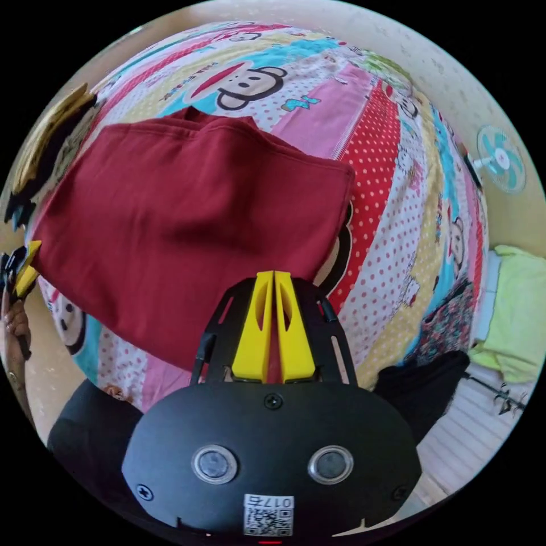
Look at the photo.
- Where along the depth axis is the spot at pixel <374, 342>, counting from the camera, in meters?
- Roughly 0.176 meters from the viewpoint.
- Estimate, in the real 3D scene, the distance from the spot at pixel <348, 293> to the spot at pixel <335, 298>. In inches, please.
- Best guess: 0.8 inches.
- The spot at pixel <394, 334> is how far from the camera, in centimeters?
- About 17.7 centimeters.
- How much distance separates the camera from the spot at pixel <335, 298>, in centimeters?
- Somewhere near 16.4 centimeters.
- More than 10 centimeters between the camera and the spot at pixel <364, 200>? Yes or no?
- Yes
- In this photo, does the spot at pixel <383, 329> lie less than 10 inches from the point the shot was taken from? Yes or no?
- Yes
